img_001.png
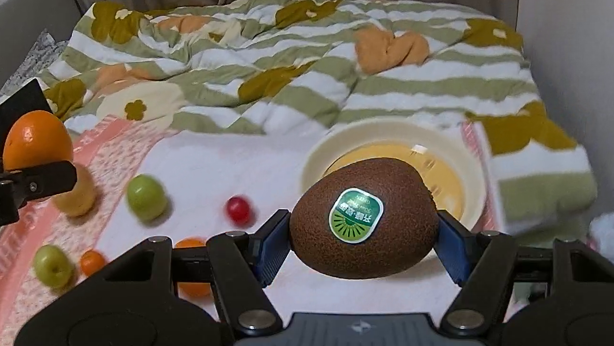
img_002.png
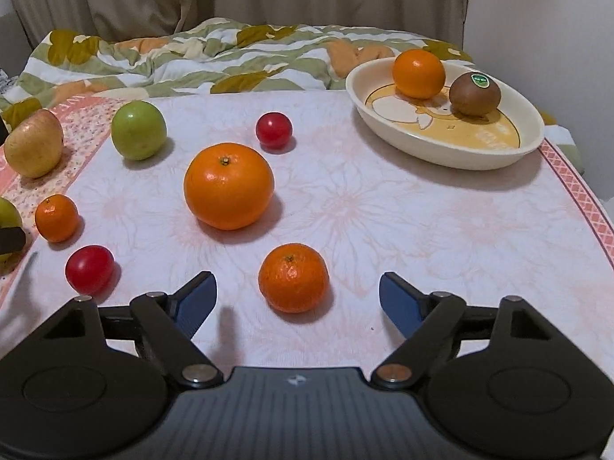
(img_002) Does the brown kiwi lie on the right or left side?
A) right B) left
A) right

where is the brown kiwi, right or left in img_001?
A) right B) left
A) right

